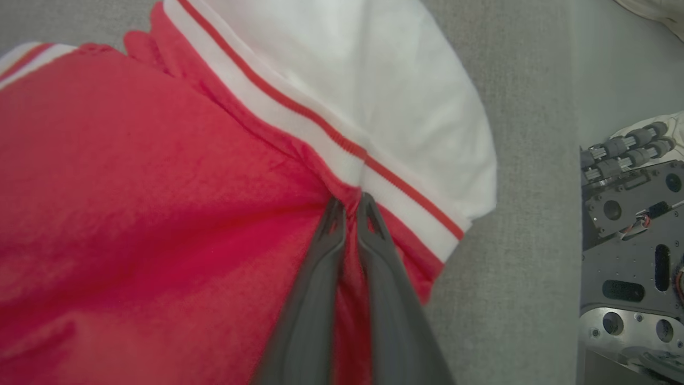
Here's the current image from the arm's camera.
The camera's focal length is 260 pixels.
Can you estimate how far pixel (505,68) is from pixel (545,191) in centimeters?
6.7 cm
Pixel (507,245) to pixel (577,254), how far in centimeters?
4.0 cm
Determine the distance from pixel (529,134) to pixel (551,101). Answer in centimeters.
2.8 cm
From the camera, how far is pixel (505,68) in centimeters?
13.5 cm
Quick one: depth of pixel (507,245) in centimeters?
11.5 cm
